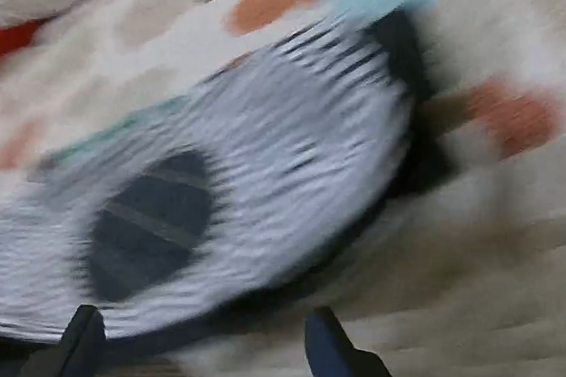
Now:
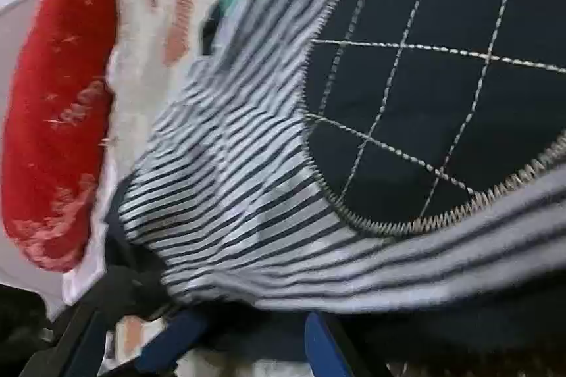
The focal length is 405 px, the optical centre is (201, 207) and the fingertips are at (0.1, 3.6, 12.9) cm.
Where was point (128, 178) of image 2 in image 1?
out of view
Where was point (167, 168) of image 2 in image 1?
out of view
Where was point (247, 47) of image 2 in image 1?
[69, 189]
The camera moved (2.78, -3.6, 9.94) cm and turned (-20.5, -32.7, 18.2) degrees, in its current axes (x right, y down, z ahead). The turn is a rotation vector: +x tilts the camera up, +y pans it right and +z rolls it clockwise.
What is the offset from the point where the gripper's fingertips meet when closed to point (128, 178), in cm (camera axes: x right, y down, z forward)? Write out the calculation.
Same point in image 1: out of view, so can't triangulate
Estimated depth ≈ 28.3 cm
Right of the camera = (x - centre x) · depth / focal length = (128 - 201) · 28.3 / 405 = -5.1 cm
Down from the camera = (y - centre y) · depth / focal length = (178 - 207) · 28.3 / 405 = -2.0 cm
Offset = (right, down, depth) - fingertips = (-5.1, -2.0, 28.3) - (0.1, 3.6, 12.9) = (-5.2, -5.6, 15.4) cm
Would closing now pinch that exact spot? no
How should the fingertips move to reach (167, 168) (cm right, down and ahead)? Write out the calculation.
Same point in image 1: out of view, so can't triangulate
Estimated depth ≈ 24.4 cm
Right of the camera = (x - centre x) · depth / focal length = (167 - 201) · 24.4 / 405 = -2.0 cm
Down from the camera = (y - centre y) · depth / focal length = (168 - 207) · 24.4 / 405 = -2.3 cm
Offset = (right, down, depth) - fingertips = (-2.0, -2.3, 24.4) - (0.1, 3.6, 12.9) = (-2.1, -5.9, 11.5) cm
Would closing now pinch that exact spot? no
